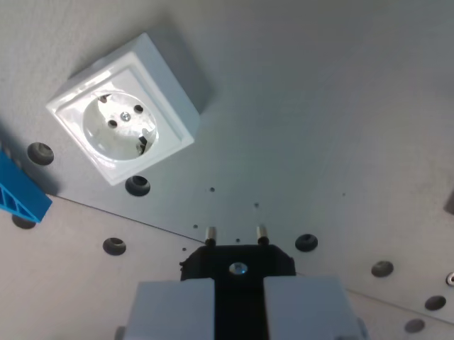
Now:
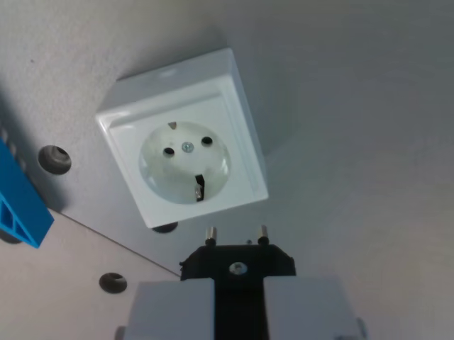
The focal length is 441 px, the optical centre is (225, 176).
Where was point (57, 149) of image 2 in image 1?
[42, 145]
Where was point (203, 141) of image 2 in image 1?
[136, 109]
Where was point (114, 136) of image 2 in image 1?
[62, 117]
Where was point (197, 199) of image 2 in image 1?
[139, 154]
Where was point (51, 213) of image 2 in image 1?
[49, 197]
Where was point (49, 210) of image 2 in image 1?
[47, 194]
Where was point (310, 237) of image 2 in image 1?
[260, 175]
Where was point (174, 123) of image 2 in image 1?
[103, 97]
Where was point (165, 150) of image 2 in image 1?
[109, 122]
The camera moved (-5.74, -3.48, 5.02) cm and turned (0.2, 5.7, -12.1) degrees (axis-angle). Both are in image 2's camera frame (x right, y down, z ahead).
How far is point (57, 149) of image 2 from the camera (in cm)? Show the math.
Match in image 1: (42, 145)
Lens distortion: small
With the camera's turn undone = (42, 145) rotated by (-0.2, -5.7, 12.1) degrees = (0, 101)
Parallax in x = 0 - 57 = -57 px
Pixels from centre = 0 - 225 = -225 px
Depth = (focal length * move right - pixels from centre * move ahead) / parallax = (441 * (-5.74) - (-225) * 5.02) / (-57) = (-2531.34 - (-1129.5)) / (-57) = -1401.84 / (-57) = 24.6 cm
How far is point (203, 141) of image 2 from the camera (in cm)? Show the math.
Match in image 1: (136, 109)
Lens distortion: small
With the camera's turn undone = (136, 109) rotated by (-0.2, -5.7, 12.1) degrees = (106, 87)
Parallax in x = 106 - 203 = -97 px
Pixels from centre = 106 - 225 = -119 px
Depth = (focal length * move right - pixels from centre * move ahead) / parallax = (441 * (-5.74) - (-119) * 5.02) / (-97) = (-2531.34 - (-597.38)) / (-97) = -1933.96 / (-97) = 19.9 cm
